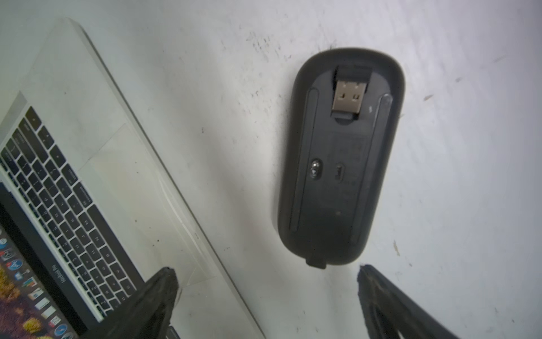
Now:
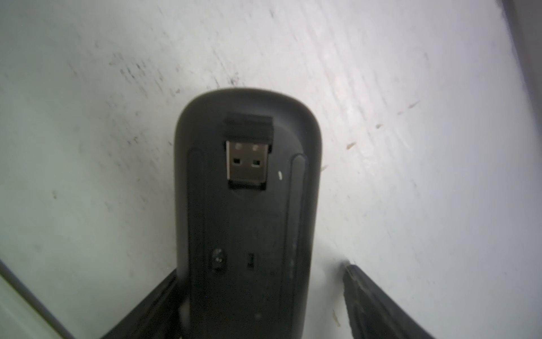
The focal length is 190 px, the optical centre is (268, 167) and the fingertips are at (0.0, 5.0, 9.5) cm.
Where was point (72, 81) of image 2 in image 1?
[222, 53]
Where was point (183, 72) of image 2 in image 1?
[295, 42]
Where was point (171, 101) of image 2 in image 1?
[284, 64]
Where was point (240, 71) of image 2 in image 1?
[338, 38]
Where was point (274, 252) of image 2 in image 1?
[357, 167]
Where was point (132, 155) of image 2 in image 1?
[253, 104]
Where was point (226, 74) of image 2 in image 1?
[327, 41]
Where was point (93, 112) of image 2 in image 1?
[232, 74]
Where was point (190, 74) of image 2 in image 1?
[300, 43]
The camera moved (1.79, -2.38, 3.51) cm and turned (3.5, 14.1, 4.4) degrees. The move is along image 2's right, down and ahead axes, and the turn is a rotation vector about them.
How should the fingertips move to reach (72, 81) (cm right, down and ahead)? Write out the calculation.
Same point in image 1: (222, 53)
Lens distortion: small
Without the rotation = (222, 53) rotated by (-3.5, -14.1, -4.4) degrees = (162, 64)
Parallax in x = 162 - 72 = 90 px
Pixels from centre = 162 - 268 = -106 px
Depth = (focal length * move right - pixels from centre * move ahead) / parallax = (190 * 1.79 - (-106) * 3.51) / 90 = (340.1 - (-372.06)) / 90 = 712.16 / 90 = 7.9 cm
Right of the camera ~ -8.1 cm
Down from the camera ~ -3.4 cm
From the fingertips = (right, down, depth) - fingertips = (-8.1, -3.4, 7.9) - (0.0, 5.0, 9.5) = (-8.1, -8.4, -1.6) cm
If I closed now, would that point be between the fingertips? no
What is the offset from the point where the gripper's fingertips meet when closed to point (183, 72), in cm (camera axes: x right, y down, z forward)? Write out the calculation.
Same point in image 1: (295, 42)
Lens distortion: small
Without the rotation = (295, 42) rotated by (-3.5, -14.1, -4.4) degrees = (239, 58)
Parallax in x = 239 - 183 = 56 px
Pixels from centre = 239 - 268 = -29 px
Depth = (focal length * move right - pixels from centre * move ahead) / parallax = (190 * 1.79 - (-29) * 3.51) / 56 = (340.1 - (-101.79)) / 56 = 441.89 / 56 = 7.9 cm
Right of the camera ~ -3.5 cm
Down from the camera ~ -3.7 cm
From the fingertips = (right, down, depth) - fingertips = (-3.5, -3.7, 7.9) - (0.0, 5.0, 9.5) = (-3.5, -8.7, -1.6) cm
If I closed now, would that point be between the fingertips? no
